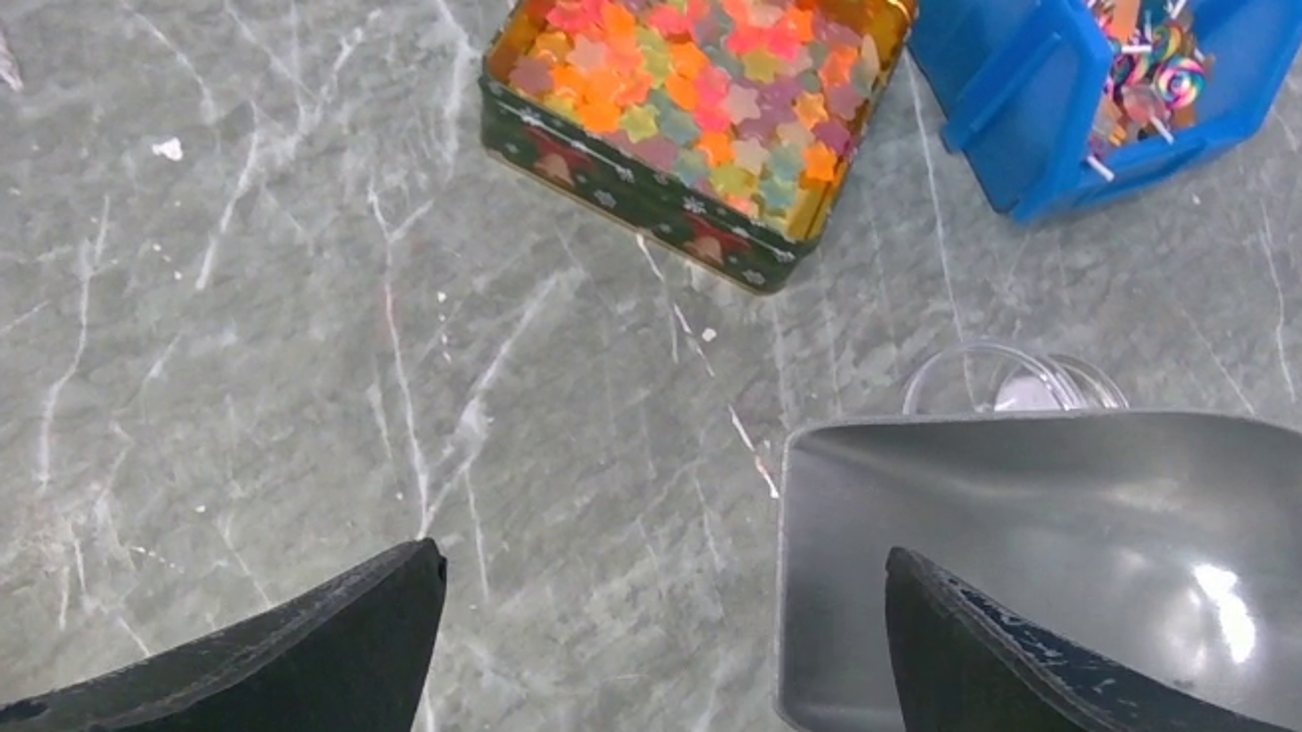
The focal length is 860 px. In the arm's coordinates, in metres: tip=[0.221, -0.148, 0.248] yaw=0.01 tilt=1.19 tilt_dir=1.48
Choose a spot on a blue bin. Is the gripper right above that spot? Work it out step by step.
Blue bin: at (1009, 44)
Going straight down, the gripper lands at: (544, 656)
Offset right in the image ≈ 0.199 m
Offset up in the image ≈ 0.291 m
Image right, in the arm's axes = (cos(yaw), sin(yaw)) = (cos(0.01), sin(0.01)) = (1.000, 0.010)
Image up, in the arm's axes = (-sin(yaw), cos(yaw)) = (-0.010, 1.000)
Move = offset right × image right + offset up × image up = 0.199 × (1.000, 0.010) + 0.291 × (-0.010, 1.000) = (0.196, 0.293) m
Goal = tip + move = (0.221, -0.148) + (0.196, 0.293) = (0.417, 0.145) m
Length of the move = √(0.196² + 0.293²) = 0.353 m
Lined up (within 0.02 m)? 0.353 ≥ 0.02, so no
